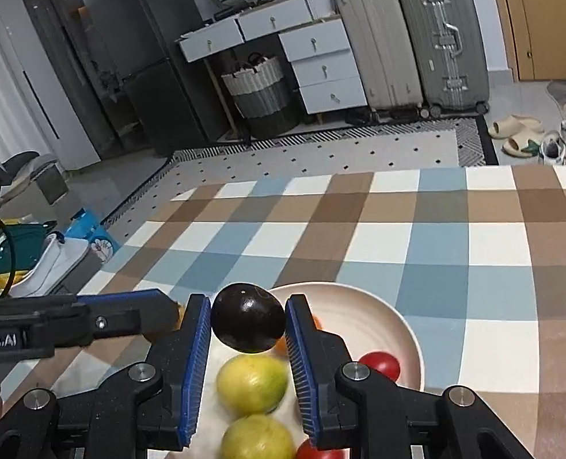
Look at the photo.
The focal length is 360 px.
quick q: point [175, 216] under 1.3 m from the cam? Answer yes or no.
yes
Taking 6 m as the threshold, is point [200, 103] beyond it from the camera? Answer yes or no.
no
Is point [187, 145] in front of point [135, 16], as seen from the camera? Answer yes or no.
no
Please tell me the depth of point [220, 49] as seen from the camera. Answer in metres.
2.16
In this image, which is closer: point [20, 285] or point [368, 216]?
point [368, 216]
Any idea how far point [220, 49] is from point [135, 16]? Answer in metres.
0.81
